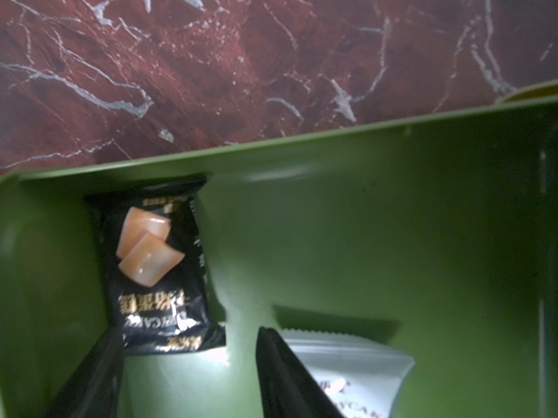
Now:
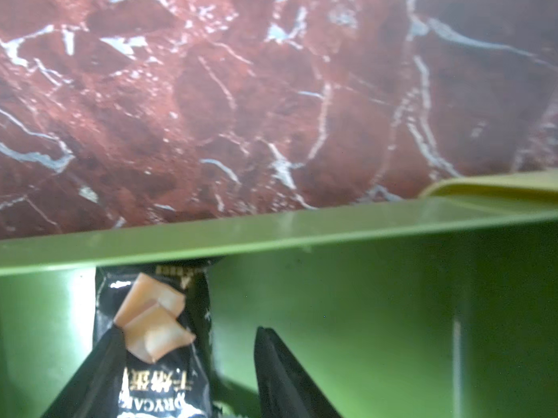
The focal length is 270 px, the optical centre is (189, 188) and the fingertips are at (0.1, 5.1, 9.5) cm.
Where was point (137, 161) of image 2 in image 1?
[208, 103]
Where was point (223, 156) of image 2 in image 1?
[287, 94]
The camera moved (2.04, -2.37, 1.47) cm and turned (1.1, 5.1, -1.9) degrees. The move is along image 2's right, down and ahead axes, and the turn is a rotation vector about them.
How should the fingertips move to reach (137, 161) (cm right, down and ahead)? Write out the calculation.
In image 1: (208, 103)
Lens distortion: small, but non-square pixels can throw off triangulation
Depth ≈ 11.1 cm
Right of the camera = (x - centre x) * depth / focal length = (137 - 189) * 11.1 / 270 = -2.1 cm
Down from the camera = (y - centre y) * depth / focal length = (161 - 188) * 11.1 / 270 = -1.1 cm
Offset = (right, down, depth) - fingertips = (-2.1, -1.1, 11.1) - (0.1, 5.1, 9.5) = (-2.2, -6.2, 1.6) cm
Between the fingers? no
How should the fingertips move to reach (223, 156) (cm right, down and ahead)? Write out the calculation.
In image 1: (287, 94)
Lens distortion: small, but non-square pixels can throw off triangulation
Depth ≈ 11.2 cm
Right of the camera = (x - centre x) * depth / focal length = (223 - 189) * 11.2 / 270 = 1.4 cm
Down from the camera = (y - centre y) * depth / focal length = (156 - 188) * 11.2 / 270 = -1.3 cm
Offset = (right, down, depth) - fingertips = (1.4, -1.3, 11.2) - (0.1, 5.1, 9.5) = (1.3, -6.4, 1.7) cm
Between the fingers? no
